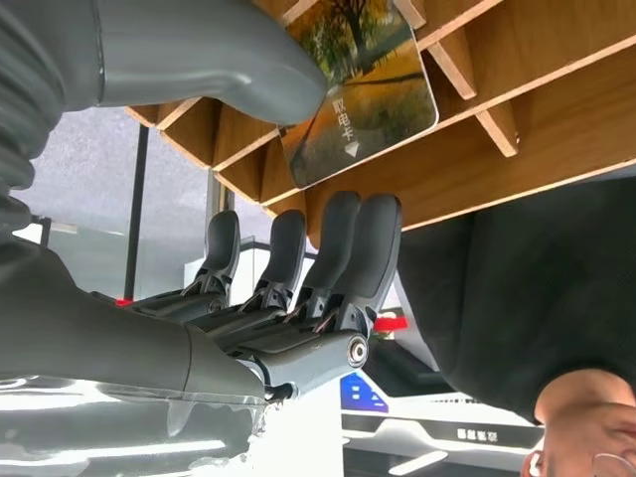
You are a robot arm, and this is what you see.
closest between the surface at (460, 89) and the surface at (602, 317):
The surface at (460, 89)
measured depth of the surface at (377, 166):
17.7 cm
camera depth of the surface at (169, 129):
15.4 cm
